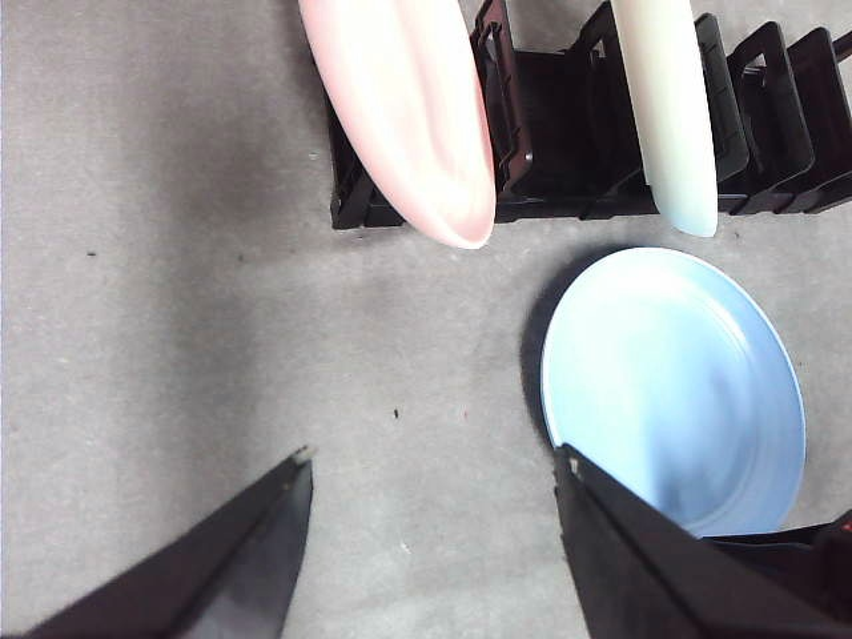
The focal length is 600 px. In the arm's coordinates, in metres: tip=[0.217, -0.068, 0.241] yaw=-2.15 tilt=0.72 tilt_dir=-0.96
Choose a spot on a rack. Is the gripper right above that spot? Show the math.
Rack: at (559, 121)
Spot straight below the gripper: (312, 491)
Offset right in the picture ≈ 0.152 m
Offset up in the picture ≈ 0.244 m
Picture right, in the arm's axes = (cos(yaw), sin(yaw)) = (cos(-2.15), sin(-2.15)) = (-0.547, -0.837)
Picture up, in the arm's axes = (-sin(yaw), cos(yaw)) = (0.837, -0.547)
Move = offset right * picture right + offset up * picture up = 0.152 * (-0.547, -0.837) + 0.244 * (0.837, -0.547) = (0.121, -0.261) m
New position = tip + move = (0.217, -0.068) + (0.121, -0.261) = (0.338, -0.329) m
Length of the move = sqrt(0.121^2 + (-0.261)^2) = 0.288 m
Lined up (within 0.02 m)? 0.288 >= 0.02, so no
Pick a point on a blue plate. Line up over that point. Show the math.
Blue plate: at (674, 381)
Spot straight below the gripper: (312, 491)
Offset right in the picture ≈ 0.242 m
Offset up in the picture ≈ 0.074 m
Picture right, in the arm's axes = (cos(yaw), sin(yaw)) = (cos(-2.15), sin(-2.15)) = (-0.547, -0.837)
Picture up, in the arm's axes = (-sin(yaw), cos(yaw)) = (0.837, -0.547)
Move = offset right * picture right + offset up * picture up = 0.242 * (-0.547, -0.837) + 0.074 * (0.837, -0.547) = (-0.070, -0.243) m
New position = tip + move = (0.217, -0.068) + (-0.070, -0.243) = (0.147, -0.311) m
Length of the move = sqrt((-0.070)^2 + (-0.243)^2) = 0.253 m
Lined up before moving (within 0.02 m)? 0.253 >= 0.02, so no
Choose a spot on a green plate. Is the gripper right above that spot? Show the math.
Green plate: at (664, 107)
Spot straight below the gripper: (312, 491)
Offset right in the picture ≈ 0.142 m
Offset up in the picture ≈ 0.174 m
Picture right, in the arm's axes = (cos(yaw), sin(yaw)) = (cos(-2.15), sin(-2.15)) = (-0.547, -0.837)
Picture up, in the arm's axes = (-sin(yaw), cos(yaw)) = (0.837, -0.547)
Move = offset right * picture right + offset up * picture up = 0.142 * (-0.547, -0.837) + 0.174 * (0.837, -0.547) = (0.068, -0.214) m
New position = tip + move = (0.217, -0.068) + (0.068, -0.214) = (0.285, -0.282) m
Length of the move = sqrt(0.068^2 + (-0.214)^2) = 0.225 m
Lined up (within 0.02 m)? 0.225 >= 0.02, so no
